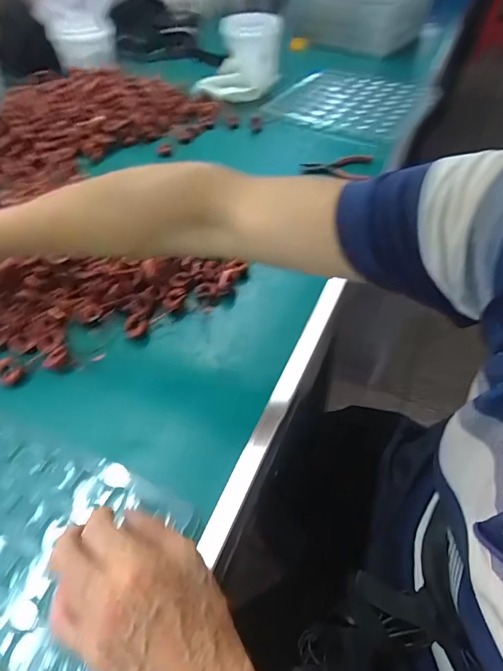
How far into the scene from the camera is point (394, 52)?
116.3 cm

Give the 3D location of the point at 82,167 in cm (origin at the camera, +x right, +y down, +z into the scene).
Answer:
(-28.5, -28.3, 69.1)

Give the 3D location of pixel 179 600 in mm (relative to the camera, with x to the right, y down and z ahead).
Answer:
(-42, 157, 243)

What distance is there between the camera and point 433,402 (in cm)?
122.9

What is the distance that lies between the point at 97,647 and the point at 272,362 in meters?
0.276

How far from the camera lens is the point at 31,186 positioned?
63.3 centimetres

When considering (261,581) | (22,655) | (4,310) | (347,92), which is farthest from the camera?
(347,92)

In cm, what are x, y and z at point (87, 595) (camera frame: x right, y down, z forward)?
(-9.7, 15.4, 24.4)

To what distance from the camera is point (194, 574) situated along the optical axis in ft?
0.864

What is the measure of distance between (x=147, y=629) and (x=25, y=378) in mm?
275

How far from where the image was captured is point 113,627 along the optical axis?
0.774 ft

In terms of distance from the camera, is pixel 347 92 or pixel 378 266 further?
pixel 347 92

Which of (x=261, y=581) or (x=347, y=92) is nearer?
(x=261, y=581)

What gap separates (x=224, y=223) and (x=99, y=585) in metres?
0.256

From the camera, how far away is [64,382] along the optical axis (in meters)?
0.413

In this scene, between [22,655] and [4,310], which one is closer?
[22,655]

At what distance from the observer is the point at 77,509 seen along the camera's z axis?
1.064 feet

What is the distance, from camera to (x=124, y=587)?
0.240 metres

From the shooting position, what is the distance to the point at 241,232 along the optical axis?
319mm

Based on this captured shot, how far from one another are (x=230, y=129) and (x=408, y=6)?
35.58 inches

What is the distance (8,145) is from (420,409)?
1.201 meters

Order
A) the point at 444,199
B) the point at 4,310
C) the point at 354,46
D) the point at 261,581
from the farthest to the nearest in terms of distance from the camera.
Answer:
the point at 354,46, the point at 261,581, the point at 4,310, the point at 444,199

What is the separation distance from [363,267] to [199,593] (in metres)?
0.241
